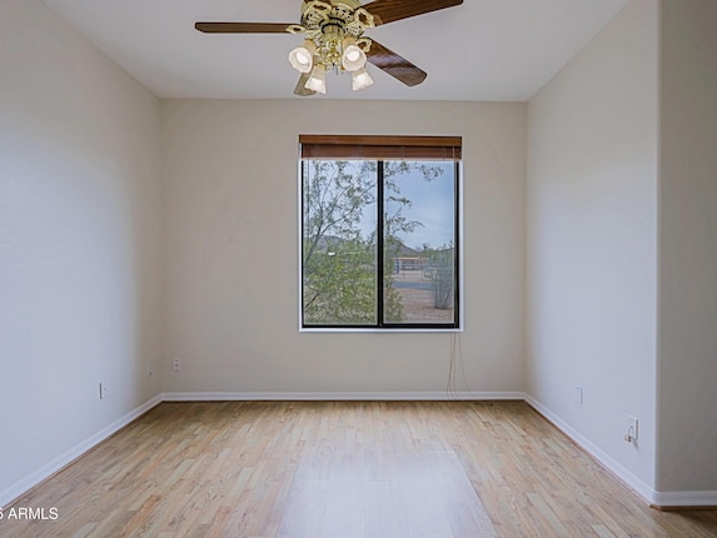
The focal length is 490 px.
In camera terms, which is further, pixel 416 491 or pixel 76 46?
pixel 76 46

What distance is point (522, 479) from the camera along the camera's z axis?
110 inches

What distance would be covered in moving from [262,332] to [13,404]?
6.72 ft

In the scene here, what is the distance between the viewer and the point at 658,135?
2.45m

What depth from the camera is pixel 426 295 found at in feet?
14.8

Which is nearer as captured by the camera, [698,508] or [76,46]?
[698,508]

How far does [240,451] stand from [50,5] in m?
2.89

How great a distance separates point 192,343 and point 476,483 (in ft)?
9.10

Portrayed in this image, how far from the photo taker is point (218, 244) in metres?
4.39

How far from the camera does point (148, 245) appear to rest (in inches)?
163

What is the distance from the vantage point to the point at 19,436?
261cm

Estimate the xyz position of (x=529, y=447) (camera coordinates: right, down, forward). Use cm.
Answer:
(116, 121, 328)

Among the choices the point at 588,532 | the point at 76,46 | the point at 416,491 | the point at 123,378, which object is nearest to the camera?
the point at 588,532

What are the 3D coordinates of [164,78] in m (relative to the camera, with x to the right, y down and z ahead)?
(-1.52, -1.50, 3.88)

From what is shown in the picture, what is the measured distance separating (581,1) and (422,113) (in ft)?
5.97

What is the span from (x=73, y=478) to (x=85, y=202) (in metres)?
1.69

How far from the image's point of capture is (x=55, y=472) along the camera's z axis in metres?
2.88

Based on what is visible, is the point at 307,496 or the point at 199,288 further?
the point at 199,288

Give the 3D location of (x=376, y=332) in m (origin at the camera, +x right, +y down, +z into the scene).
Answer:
(0.16, 0.57, 4.40)

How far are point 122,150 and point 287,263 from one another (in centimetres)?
156

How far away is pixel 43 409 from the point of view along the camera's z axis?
9.19ft

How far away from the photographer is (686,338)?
7.99 ft

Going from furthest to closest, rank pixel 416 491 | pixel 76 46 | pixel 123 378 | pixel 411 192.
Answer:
pixel 411 192 → pixel 123 378 → pixel 76 46 → pixel 416 491
